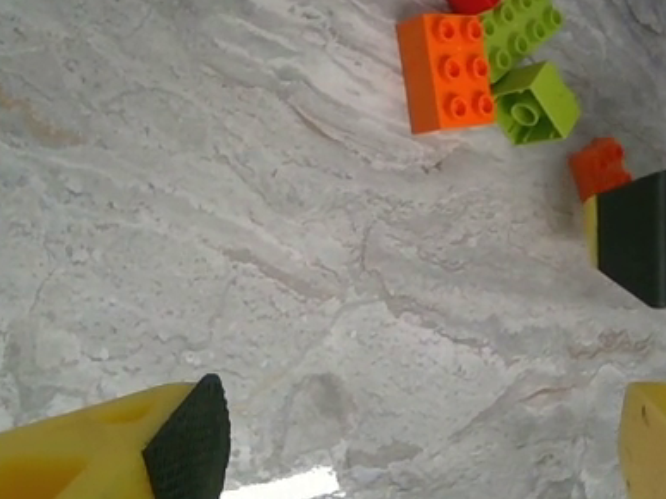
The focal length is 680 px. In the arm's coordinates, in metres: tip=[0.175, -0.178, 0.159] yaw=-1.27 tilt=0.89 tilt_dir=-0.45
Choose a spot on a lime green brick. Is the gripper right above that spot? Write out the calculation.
Lime green brick: pixel (536, 105)
Spot straight below the gripper: (107, 341)
Gap right in the picture: about 0.170 m
Gap up in the picture: about 0.095 m
Picture right, in the arm's axes = (cos(yaw), sin(yaw)) = (cos(-1.27), sin(-1.27)) = (0.296, -0.955)
Picture up, in the arm's axes = (-sin(yaw), cos(yaw)) = (0.955, 0.296)
Move = gap right * picture right + gap up * picture up = 0.170 * (0.296, -0.955) + 0.095 * (0.955, 0.296) = (0.141, -0.134) m
New position = tip + move = (0.175, -0.178) + (0.141, -0.134) = (0.316, -0.312) m
Distance to move = sqrt(0.141^2 + (-0.134)^2) = 0.195 m
Lined up (within 0.02 m)? 0.195 >= 0.02, so no
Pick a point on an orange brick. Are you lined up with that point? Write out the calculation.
Orange brick: pixel (444, 66)
Spot straight below the gripper: (107, 341)
Gap right in the picture: about 0.116 m
Gap up in the picture: about 0.103 m
Picture right, in the arm's axes = (cos(yaw), sin(yaw)) = (cos(-1.27), sin(-1.27)) = (0.296, -0.955)
Picture up, in the arm's axes = (-sin(yaw), cos(yaw)) = (0.955, 0.296)
Move = gap right * picture right + gap up * picture up = 0.116 * (0.296, -0.955) + 0.103 * (0.955, 0.296) = (0.133, -0.080) m
New position = tip + move = (0.175, -0.178) + (0.133, -0.080) = (0.308, -0.258) m
Distance to move = sqrt(0.133^2 + (-0.080)^2) = 0.155 m
Lined up (within 0.02 m)? 0.155 >= 0.02, so no
